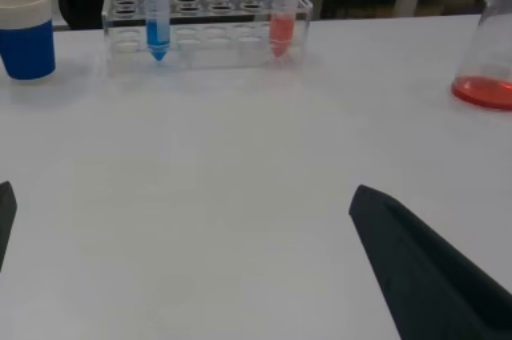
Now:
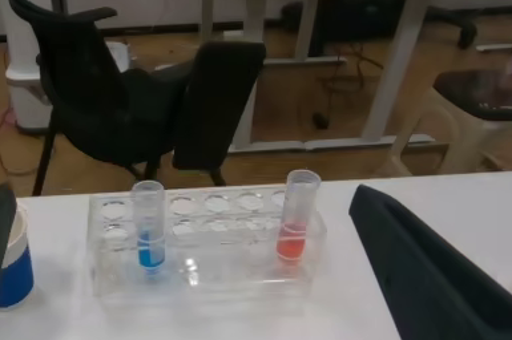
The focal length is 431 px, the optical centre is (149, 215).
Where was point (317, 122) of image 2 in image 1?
hidden
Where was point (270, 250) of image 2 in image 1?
[263, 38]
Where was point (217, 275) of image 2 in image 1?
[216, 63]
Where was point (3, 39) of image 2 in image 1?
hidden
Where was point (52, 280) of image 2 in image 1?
[72, 70]
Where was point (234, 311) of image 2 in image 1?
[230, 84]
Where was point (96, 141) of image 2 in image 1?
hidden
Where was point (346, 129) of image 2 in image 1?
hidden
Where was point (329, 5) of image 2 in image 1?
out of view
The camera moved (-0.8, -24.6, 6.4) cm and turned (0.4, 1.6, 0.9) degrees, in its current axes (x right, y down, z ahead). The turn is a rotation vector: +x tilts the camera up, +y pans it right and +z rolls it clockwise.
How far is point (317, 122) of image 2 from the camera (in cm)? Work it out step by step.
Same point in image 1: hidden, so can't triangulate
Depth by eye: about 207.0 cm
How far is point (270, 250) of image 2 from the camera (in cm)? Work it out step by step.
Same point in image 1: (263, 38)
Lens distortion: small
Without the rotation = (263, 38) rotated by (-0.4, -1.6, -0.9) degrees = (247, 41)
Parallax in y = 41 - 250 = -209 px
Pixels from centre = 41 - 215 = -174 px
Depth = (focal length * move down - pixels from centre * move ahead) / parallax = (431 * (-24.6) - (-174) * 6.4) / (-209) = (-10602.6 - (-1113.6)) / (-209) = -9489 / (-209) = 45.4 cm
